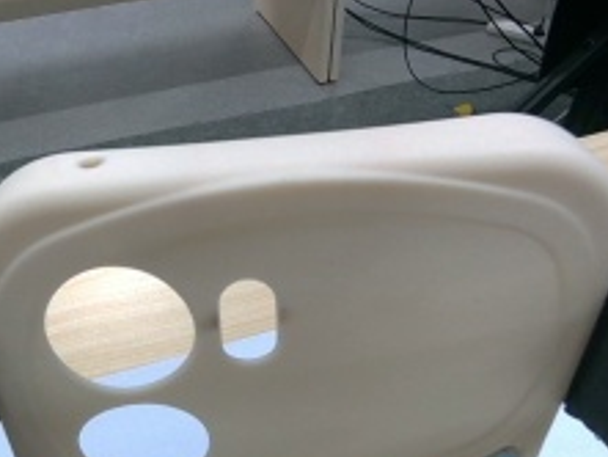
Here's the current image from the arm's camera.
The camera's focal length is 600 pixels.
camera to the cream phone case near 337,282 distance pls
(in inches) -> It's 3.0 inches away.
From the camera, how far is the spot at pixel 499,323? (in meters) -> I'd say 0.083 meters.
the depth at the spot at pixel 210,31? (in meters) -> Around 2.018 meters.
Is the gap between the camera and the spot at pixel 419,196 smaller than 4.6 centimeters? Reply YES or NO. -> NO.
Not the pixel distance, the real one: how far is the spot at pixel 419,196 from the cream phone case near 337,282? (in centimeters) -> The distance is about 1.4 centimeters.
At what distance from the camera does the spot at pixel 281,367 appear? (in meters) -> The camera is 0.080 meters from the spot at pixel 281,367.
